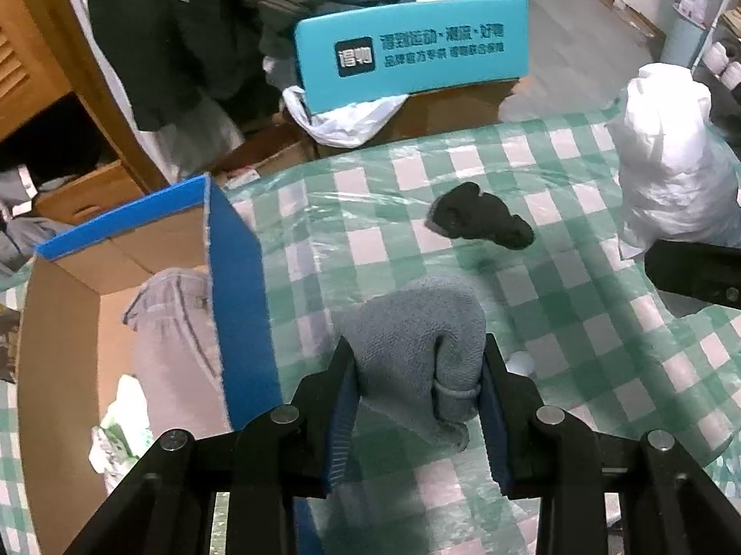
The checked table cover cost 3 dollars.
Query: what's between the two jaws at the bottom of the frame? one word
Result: Sock
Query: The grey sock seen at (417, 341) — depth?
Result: Around 3.8 inches.
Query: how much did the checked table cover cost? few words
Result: 3 dollars
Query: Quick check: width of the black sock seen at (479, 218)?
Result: I'd estimate 1.7 inches.
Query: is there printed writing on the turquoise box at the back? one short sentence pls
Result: Yes, it has Chinese characters printed on it.
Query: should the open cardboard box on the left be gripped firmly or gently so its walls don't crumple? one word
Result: Gently
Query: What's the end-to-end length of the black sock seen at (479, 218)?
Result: around 3.5 inches
